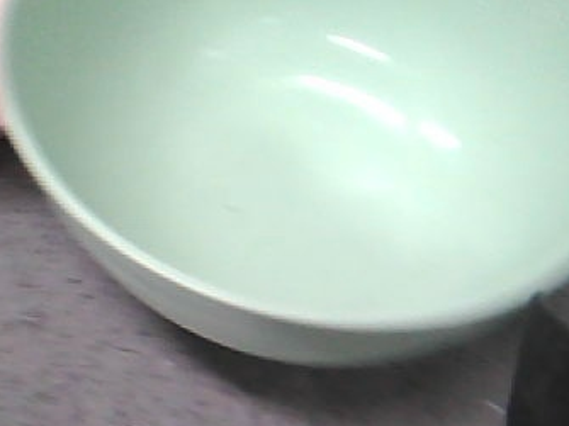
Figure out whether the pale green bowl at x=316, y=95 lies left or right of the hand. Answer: Right
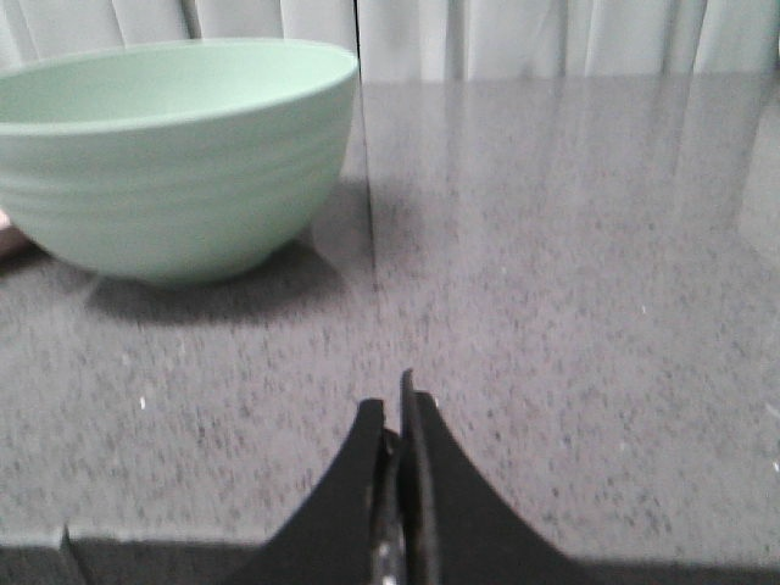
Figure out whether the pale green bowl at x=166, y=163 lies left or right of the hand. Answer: Left
